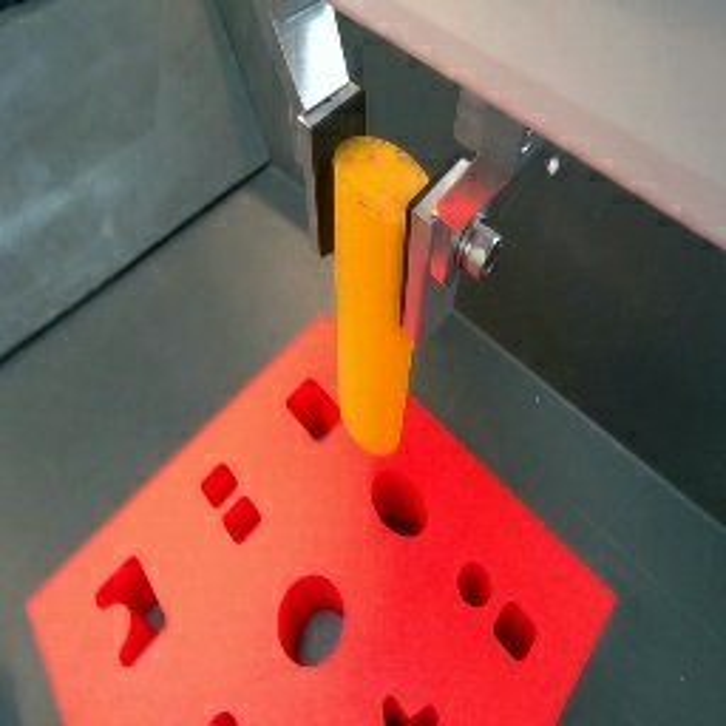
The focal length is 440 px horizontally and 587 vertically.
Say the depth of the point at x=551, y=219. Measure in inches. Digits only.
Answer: 11.8
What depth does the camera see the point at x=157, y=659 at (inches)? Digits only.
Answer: 9.0
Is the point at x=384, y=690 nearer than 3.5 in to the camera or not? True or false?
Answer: False
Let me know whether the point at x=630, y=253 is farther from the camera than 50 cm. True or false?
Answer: False
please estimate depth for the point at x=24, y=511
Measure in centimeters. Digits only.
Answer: 33.3
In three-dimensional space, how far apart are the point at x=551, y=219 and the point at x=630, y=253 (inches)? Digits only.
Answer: 2.1
